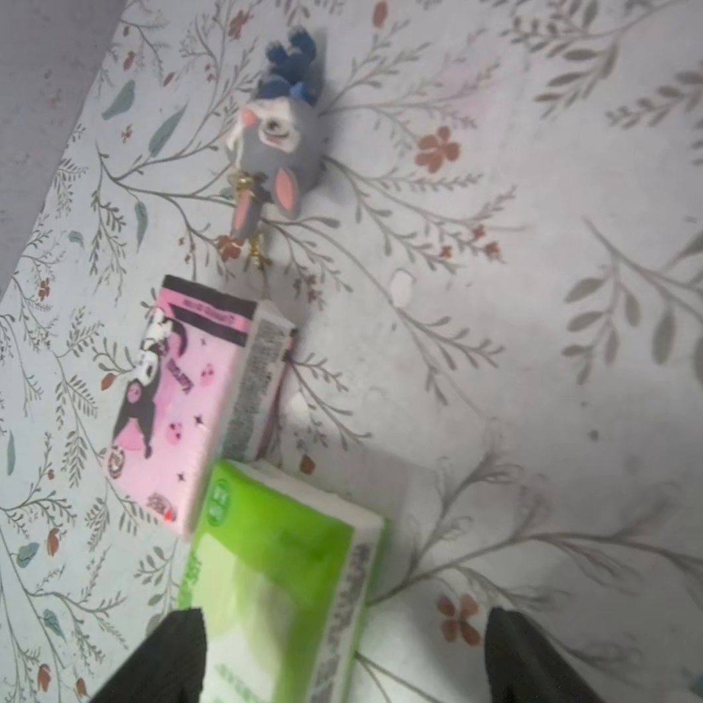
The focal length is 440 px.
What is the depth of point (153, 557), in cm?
18.1
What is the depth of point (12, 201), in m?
0.37
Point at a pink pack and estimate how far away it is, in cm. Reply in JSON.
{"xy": [181, 403], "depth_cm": 14.3}
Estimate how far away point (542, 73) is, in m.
0.13
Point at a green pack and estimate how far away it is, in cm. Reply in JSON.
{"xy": [279, 615], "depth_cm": 10.8}
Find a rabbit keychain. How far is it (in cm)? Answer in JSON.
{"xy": [279, 137], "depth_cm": 14.4}
